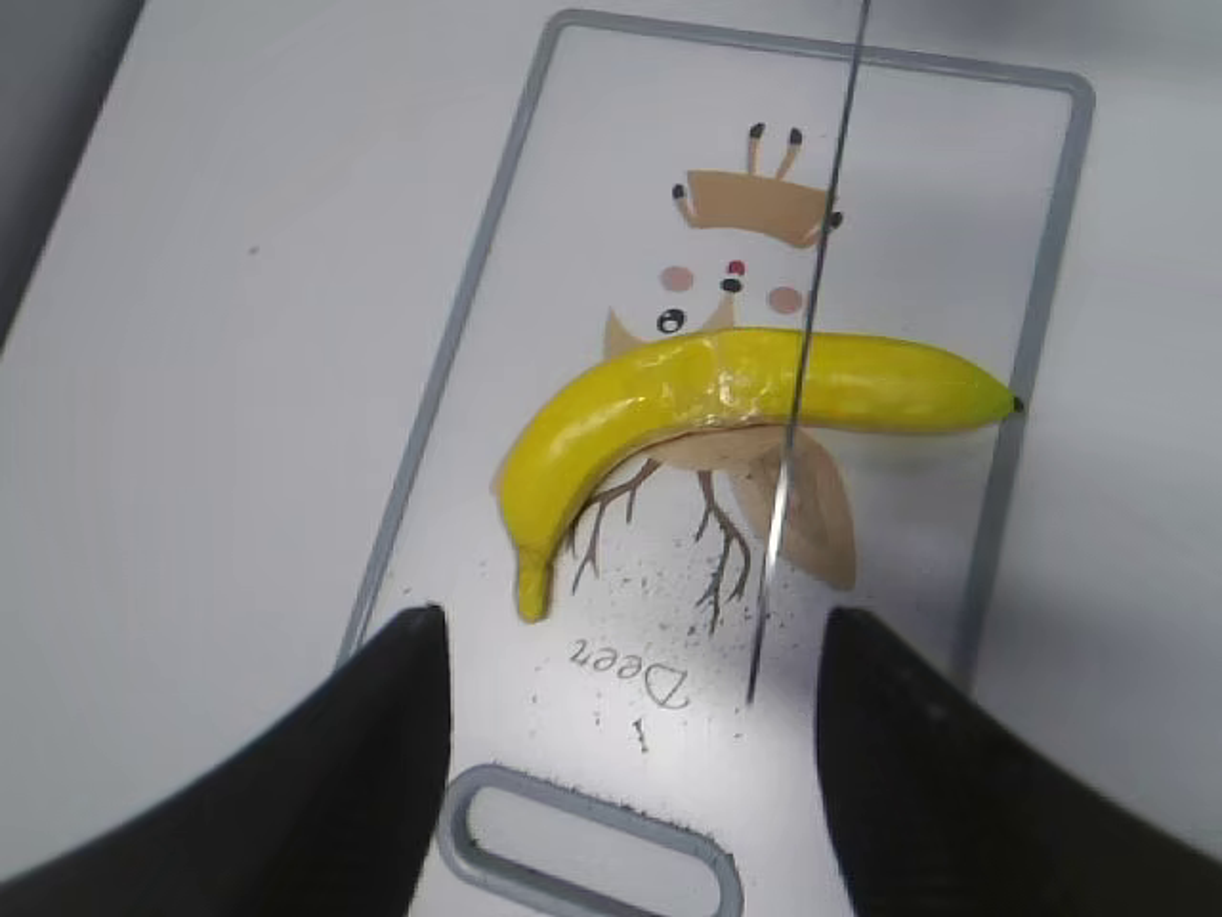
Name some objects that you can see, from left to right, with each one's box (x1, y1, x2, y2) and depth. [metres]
1. white cutting board: [370, 27, 1069, 915]; 0.330 m
2. yellow banana: [498, 329, 1022, 623]; 0.315 m

